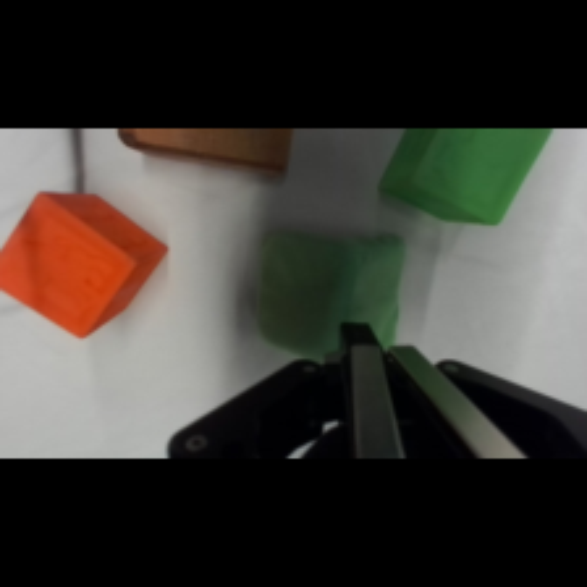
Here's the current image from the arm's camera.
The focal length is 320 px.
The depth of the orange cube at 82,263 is 6.4 inches.
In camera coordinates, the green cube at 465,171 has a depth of 6.4 inches.
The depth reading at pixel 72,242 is 6.3 inches.
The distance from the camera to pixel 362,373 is 4.0 inches.
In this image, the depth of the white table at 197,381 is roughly 9.3 inches.
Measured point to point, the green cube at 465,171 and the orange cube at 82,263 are 8.0 inches apart.
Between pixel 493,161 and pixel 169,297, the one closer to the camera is pixel 493,161.
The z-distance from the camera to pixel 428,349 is 9.6 inches.
